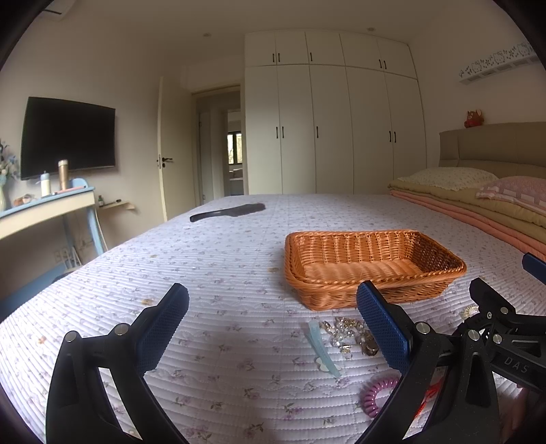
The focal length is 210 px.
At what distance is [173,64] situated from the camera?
1926 millimetres

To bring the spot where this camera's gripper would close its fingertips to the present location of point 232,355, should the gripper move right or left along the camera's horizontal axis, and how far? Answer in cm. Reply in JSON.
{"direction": "left", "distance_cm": 4.3}

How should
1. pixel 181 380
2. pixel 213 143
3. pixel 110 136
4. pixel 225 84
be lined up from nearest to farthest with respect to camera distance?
pixel 181 380 < pixel 110 136 < pixel 225 84 < pixel 213 143

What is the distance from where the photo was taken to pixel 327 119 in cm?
192.0

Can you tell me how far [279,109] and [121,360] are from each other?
2.277 meters

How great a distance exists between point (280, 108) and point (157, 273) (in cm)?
207.0

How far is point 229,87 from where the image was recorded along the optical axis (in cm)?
241.9

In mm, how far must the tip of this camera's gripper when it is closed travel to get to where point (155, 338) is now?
80

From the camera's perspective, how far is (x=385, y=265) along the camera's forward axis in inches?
13.97

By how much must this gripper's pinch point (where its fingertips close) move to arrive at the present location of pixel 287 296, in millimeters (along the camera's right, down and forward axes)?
(22, 71, 172)

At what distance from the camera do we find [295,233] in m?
0.392

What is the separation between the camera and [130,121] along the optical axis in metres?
1.520

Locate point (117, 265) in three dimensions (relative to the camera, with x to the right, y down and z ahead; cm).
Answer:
(-36.2, 9.3, 38.8)

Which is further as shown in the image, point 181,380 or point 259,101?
point 259,101

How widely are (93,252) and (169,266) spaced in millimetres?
1304

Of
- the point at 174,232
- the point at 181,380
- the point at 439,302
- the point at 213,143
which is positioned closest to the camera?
the point at 181,380

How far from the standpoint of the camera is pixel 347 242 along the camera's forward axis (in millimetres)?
389

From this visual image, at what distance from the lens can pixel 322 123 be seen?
193.7 centimetres

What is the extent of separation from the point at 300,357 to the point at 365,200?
1145 millimetres

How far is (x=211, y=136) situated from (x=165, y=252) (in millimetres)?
3767

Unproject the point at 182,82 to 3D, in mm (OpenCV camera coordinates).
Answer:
(-1295, -2061, 2305)

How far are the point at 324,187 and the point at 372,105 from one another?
3.565 ft

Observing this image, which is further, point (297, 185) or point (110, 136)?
point (297, 185)

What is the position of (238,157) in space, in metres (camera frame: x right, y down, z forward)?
(-0.736, -1.474, 4.302)

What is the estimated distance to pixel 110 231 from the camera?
56.18 inches

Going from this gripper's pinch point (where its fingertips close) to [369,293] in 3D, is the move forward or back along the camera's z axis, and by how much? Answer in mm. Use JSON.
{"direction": "back", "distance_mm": 38}

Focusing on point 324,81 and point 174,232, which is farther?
point 324,81
